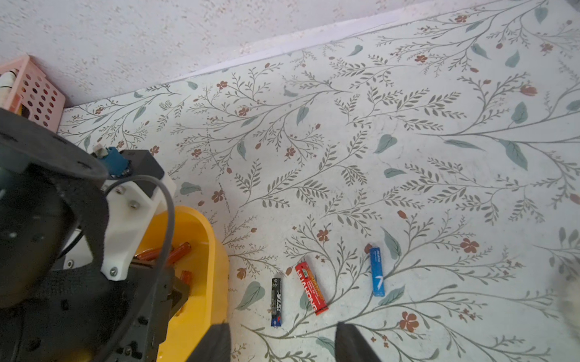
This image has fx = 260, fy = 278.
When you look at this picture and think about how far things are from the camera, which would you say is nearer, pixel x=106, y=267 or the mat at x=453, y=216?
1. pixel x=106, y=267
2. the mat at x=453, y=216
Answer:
1
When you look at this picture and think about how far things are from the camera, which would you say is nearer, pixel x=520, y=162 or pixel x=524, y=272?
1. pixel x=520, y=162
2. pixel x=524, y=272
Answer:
2
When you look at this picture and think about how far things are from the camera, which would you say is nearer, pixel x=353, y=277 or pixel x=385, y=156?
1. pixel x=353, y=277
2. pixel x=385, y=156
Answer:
1
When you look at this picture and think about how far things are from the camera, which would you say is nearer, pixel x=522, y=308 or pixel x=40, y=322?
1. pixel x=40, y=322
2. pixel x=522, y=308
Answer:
1
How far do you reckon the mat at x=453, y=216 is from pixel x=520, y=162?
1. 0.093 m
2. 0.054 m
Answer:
1
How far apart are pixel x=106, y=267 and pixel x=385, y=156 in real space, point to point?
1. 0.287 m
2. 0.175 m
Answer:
1
